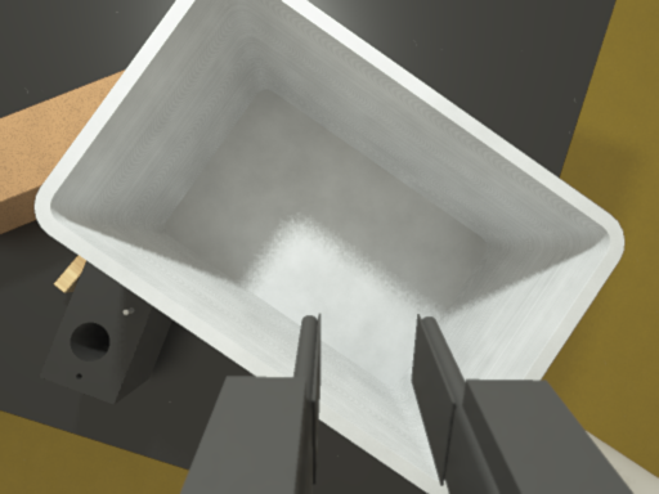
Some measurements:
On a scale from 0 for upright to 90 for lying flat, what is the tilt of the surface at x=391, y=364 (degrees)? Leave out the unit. 90
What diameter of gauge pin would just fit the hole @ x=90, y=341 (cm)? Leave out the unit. 4
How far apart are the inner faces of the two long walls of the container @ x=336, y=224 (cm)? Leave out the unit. 19
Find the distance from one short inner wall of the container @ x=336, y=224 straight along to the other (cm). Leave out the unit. 30
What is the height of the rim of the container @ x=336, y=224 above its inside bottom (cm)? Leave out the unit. 18
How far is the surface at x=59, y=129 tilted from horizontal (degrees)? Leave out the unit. 0
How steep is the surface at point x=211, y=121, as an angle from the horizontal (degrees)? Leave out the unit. 90
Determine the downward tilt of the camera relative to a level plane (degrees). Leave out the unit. 88
